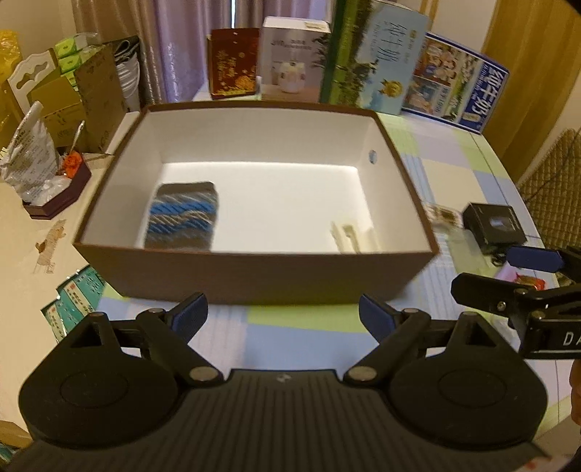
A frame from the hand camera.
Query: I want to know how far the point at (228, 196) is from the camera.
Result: 386 mm or so.
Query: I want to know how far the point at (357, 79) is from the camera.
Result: 508 mm or so.
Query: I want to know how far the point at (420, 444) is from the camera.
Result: 35 mm or so.
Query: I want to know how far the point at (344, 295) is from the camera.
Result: 278 mm or so.
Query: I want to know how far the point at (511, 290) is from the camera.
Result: 101 mm or so.
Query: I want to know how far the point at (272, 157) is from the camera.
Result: 423 mm or so.
